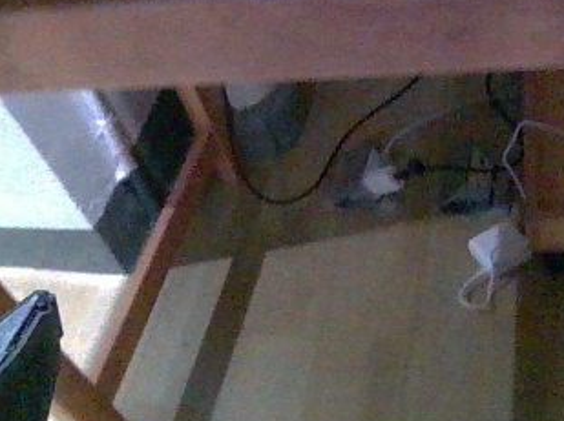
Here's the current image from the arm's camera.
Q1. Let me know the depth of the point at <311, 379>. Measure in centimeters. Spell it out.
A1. Ninety-six centimetres

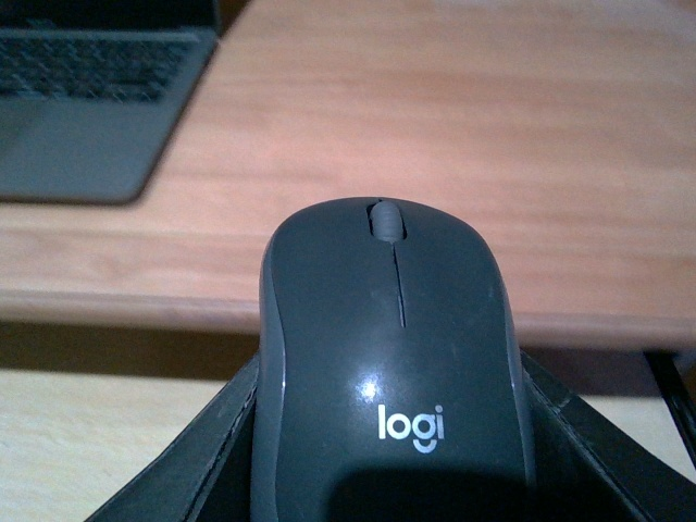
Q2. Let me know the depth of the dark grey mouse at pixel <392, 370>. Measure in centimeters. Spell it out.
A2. Eight centimetres

